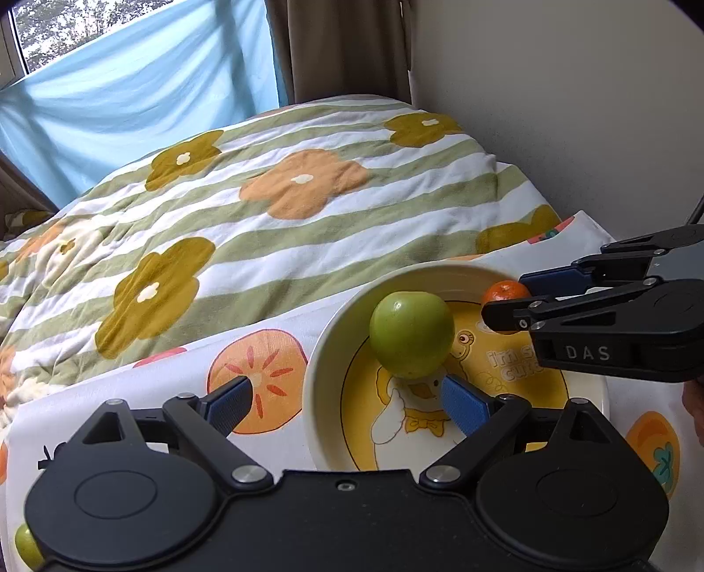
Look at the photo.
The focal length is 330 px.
1. Sweeping the orange at (x=269, y=356) closer to the green apple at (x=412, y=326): fingers go on which side of the orange at (x=269, y=356), right or left, in the camera view?
left
2. If I put my fingers on the right side of the green apple, from the camera's view, are they between the green apple and the orange at (x=269, y=356)?
no
